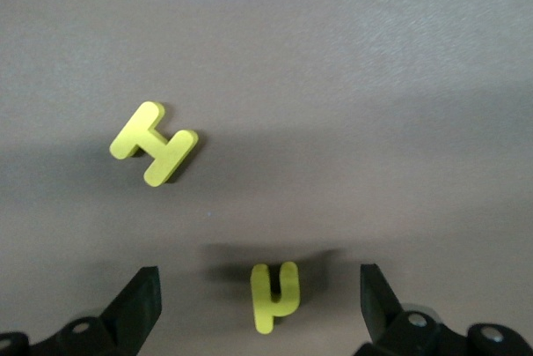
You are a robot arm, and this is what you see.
Depth aside, aligning with the small yellow letter at (264,307) needs a move of 0.1 inches to the right and 0.8 inches down.
The small yellow letter at (264,307) appears at a camera distance of 6.5 inches.
